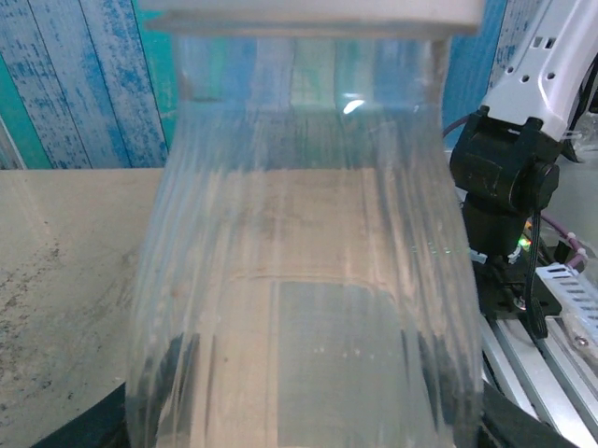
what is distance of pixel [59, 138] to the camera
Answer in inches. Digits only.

26.7

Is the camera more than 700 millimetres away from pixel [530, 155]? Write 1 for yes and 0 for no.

0

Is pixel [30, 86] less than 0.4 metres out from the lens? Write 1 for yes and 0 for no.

0

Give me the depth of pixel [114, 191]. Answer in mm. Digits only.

563

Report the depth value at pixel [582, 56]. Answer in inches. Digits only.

11.1

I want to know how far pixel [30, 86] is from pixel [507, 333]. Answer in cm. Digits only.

79.9

